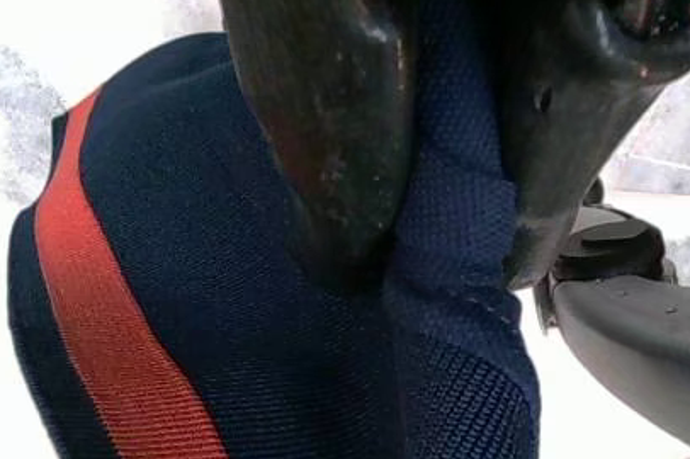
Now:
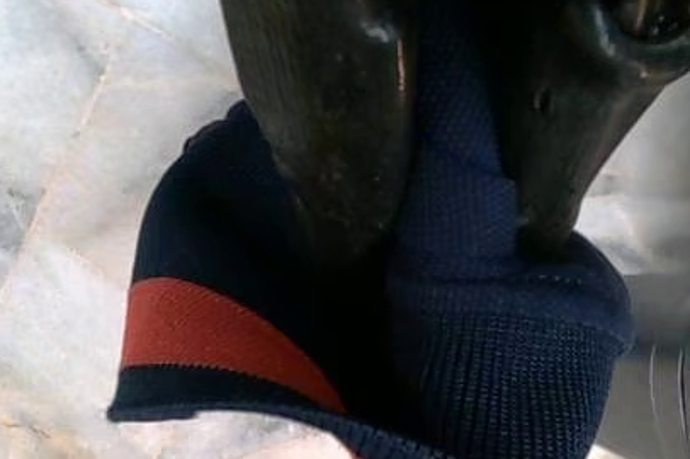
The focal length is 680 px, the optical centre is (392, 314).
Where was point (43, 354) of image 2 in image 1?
hidden
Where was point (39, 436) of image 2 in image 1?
hidden
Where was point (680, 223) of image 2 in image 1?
out of view
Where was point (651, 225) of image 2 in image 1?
out of view
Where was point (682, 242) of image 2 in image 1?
out of view
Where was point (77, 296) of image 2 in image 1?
hidden
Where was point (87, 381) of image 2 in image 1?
hidden
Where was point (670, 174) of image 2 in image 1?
out of view
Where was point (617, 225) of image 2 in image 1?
out of view
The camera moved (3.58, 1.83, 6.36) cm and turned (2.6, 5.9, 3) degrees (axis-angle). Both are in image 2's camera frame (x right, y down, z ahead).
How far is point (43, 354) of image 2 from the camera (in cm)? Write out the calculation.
Match in image 1: hidden, so can't triangulate
Depth by eye: about 77.0 cm
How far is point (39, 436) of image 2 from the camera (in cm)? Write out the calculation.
Match in image 1: hidden, so can't triangulate
Depth by eye: about 79.9 cm
